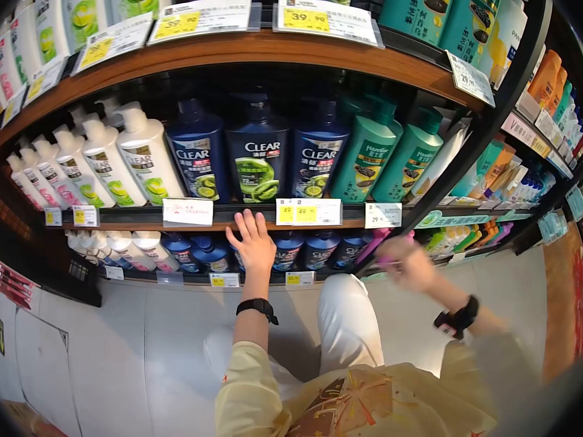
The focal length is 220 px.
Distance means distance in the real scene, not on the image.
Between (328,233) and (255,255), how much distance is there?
20.7 cm

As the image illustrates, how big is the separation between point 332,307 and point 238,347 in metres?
0.287

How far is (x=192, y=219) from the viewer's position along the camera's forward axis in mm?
387

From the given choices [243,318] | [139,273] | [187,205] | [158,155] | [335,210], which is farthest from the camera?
[139,273]

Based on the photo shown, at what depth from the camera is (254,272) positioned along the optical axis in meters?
0.424

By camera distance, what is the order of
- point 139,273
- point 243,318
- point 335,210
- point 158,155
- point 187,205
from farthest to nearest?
point 139,273
point 335,210
point 187,205
point 243,318
point 158,155

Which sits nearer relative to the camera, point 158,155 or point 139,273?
point 158,155

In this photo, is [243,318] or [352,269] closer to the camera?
[243,318]

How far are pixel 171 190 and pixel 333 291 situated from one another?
425mm

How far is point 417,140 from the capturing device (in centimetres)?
32.3

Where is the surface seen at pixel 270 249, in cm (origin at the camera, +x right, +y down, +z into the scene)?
(-4.3, 6.3, 45.1)

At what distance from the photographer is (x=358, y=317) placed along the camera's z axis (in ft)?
1.556

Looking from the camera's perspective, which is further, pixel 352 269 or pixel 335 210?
pixel 352 269

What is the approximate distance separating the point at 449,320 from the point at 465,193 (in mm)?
331

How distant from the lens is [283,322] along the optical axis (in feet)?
2.327

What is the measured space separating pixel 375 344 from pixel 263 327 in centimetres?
30.5

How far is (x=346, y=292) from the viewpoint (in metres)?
0.510

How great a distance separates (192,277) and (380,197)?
0.608 meters

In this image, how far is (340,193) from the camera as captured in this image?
428 millimetres

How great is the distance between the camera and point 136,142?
252 millimetres

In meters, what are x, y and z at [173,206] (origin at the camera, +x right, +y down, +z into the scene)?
(-0.221, -0.022, 0.379)

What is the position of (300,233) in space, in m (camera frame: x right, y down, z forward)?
(0.022, 0.037, 0.549)

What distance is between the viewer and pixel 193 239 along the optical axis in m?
0.483
